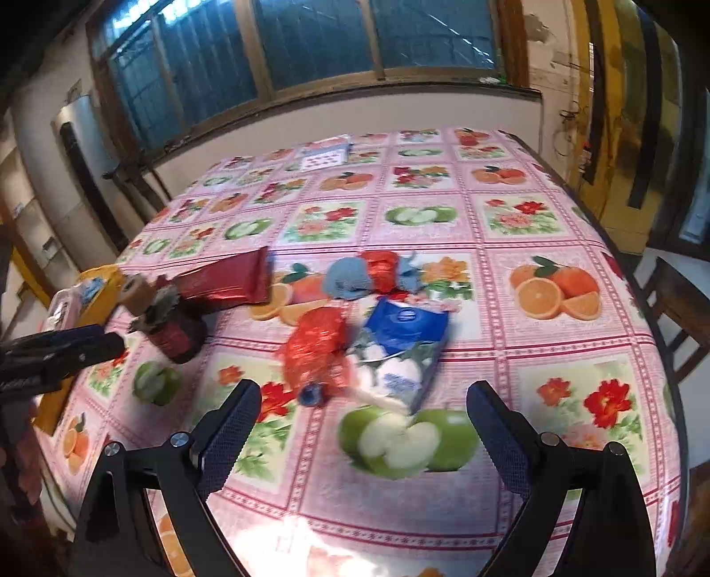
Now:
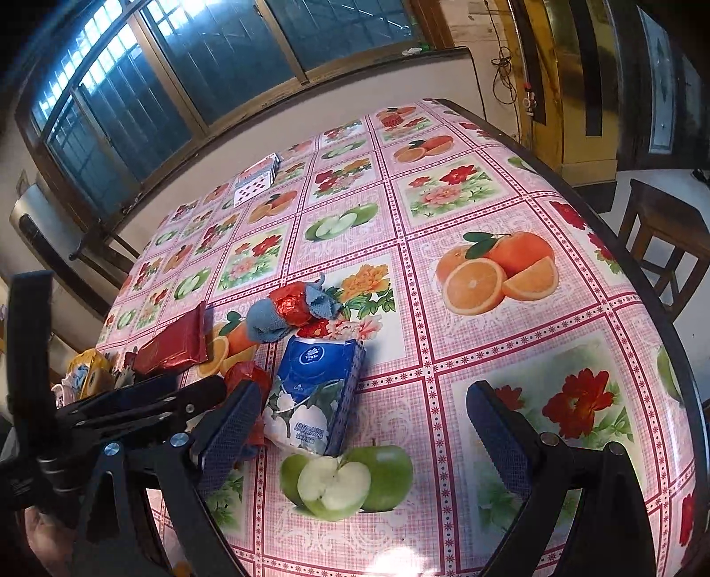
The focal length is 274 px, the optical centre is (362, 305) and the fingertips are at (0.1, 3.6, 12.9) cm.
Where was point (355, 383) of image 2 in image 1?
[438, 352]
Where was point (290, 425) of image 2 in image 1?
[378, 374]
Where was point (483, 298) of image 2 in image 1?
[545, 308]
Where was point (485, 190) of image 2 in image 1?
[551, 227]
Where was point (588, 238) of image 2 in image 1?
[625, 287]
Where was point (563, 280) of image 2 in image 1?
[605, 311]
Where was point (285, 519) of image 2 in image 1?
[336, 474]
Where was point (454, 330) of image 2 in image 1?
[522, 327]
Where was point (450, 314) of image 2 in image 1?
[519, 313]
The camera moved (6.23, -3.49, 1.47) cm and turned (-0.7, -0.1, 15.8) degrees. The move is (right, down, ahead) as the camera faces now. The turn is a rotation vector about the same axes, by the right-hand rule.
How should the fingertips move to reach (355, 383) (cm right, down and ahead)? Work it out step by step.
Same point in image 1: (438, 352)
Lens distortion: small
Without the rotation = (438, 352) rotated by (0.7, 0.1, -15.8) degrees = (448, 326)
Disparity in x = 448 − 355 = 93 px
Pixels from centre = 448 − 362 = 86 px
Depth = (focal length × move right − pixels from centre × move ahead) / disparity = (274 × 6.23 − 86 × 1.47) / 93 = (1707.02 − 126.42) / 93 = 1580.6 / 93 = 17.0 cm
Right of the camera ≈ -0.4 cm
Down from the camera ≈ 5.0 cm
From the fingertips = (right, down, depth) − fingertips = (-0.4, 5.0, 17.0) − (0.1, 3.6, 12.9) = (-0.5, 1.4, 4.1) cm
Between the fingers? no
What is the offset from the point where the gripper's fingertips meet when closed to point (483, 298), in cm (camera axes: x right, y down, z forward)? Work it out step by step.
Same point in image 1: (545, 308)
Lens distortion: too large to triangulate
Depth by eye ≈ 16.8 cm
Right of the camera ≈ 8.0 cm
Down from the camera ≈ -0.5 cm
From the fingertips = (right, down, depth) − fingertips = (8.0, -0.5, 16.8) − (0.1, 3.6, 12.9) = (7.9, -4.1, 3.9) cm
Between the fingers? no
